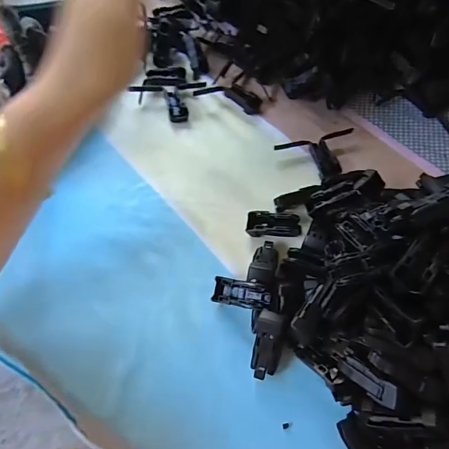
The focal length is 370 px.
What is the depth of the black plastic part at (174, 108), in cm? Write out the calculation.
Edges: (172, 91), (180, 123)
True span: about 3.6 cm
Apparent span = sqrt((180 - 172)^2 + (123 - 91)^2) = 33 px
Depth = focal length * true span / apparent span = 370 * 3.6 / 33 = 40.4 cm
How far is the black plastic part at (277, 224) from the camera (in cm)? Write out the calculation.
Edges: (246, 225), (300, 225)
True span: about 4.8 cm
Apparent span = 300 - 246 = 54 px
Depth = focal length * true span / apparent span = 370 * 4.8 / 54 = 32.9 cm
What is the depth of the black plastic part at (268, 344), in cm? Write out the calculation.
Edges: (271, 311), (263, 379)
True span: about 5.0 cm
Apparent span = sqrt((271 - 263)^2 + (379 - 311)^2) = 68 px
Depth = focal length * true span / apparent span = 370 * 5.0 / 68 = 27.2 cm
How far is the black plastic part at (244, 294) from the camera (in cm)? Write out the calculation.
Edges: (214, 289), (271, 299)
True span: about 4.5 cm
Apparent span = sqrt((271 - 214)^2 + (299 - 289)^2) = 58 px
Depth = focal length * true span / apparent span = 370 * 4.5 / 58 = 28.7 cm
